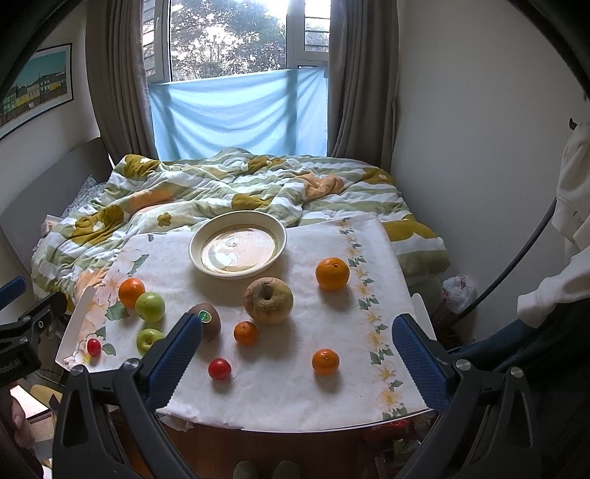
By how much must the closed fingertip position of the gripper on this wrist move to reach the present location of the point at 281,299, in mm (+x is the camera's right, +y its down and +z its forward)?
(-21, 30, 184)

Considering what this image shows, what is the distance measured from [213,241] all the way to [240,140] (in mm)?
1297

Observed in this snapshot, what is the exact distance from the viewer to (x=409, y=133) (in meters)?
1.037

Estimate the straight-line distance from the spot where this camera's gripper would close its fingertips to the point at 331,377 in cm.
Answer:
20.6

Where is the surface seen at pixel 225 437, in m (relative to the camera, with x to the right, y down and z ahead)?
(-0.094, 0.248, 0.214)

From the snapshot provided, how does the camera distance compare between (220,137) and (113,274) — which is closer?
(113,274)

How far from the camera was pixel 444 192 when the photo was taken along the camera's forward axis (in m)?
0.829

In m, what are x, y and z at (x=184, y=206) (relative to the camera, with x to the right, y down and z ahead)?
(-0.467, -0.190, 0.858)

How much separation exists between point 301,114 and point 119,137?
4.436 feet

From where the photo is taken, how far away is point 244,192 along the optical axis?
3.351 ft

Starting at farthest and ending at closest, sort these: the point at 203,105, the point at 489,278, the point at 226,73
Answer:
the point at 203,105, the point at 226,73, the point at 489,278

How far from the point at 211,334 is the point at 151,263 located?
259 mm

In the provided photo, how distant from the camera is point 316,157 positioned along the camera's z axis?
1353 mm

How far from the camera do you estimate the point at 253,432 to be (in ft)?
0.719

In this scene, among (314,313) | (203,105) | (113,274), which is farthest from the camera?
(203,105)

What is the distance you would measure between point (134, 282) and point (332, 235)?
42.3 centimetres

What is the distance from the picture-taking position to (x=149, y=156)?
130.5 cm

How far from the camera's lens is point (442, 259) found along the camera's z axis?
593 millimetres

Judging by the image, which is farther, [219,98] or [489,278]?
[219,98]

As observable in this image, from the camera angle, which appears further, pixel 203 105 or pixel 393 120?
pixel 203 105

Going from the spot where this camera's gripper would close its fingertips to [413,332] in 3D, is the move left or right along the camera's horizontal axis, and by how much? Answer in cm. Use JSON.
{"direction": "right", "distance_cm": 5.3}

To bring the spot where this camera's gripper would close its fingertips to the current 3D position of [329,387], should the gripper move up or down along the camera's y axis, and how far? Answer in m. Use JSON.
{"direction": "down", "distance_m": 0.147}

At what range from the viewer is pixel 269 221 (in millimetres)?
496

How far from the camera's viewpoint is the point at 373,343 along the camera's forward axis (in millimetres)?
312

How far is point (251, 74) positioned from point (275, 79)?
0.171 meters

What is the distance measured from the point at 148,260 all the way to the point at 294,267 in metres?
0.332

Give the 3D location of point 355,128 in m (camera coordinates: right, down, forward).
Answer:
(0.388, -0.806, 1.288)
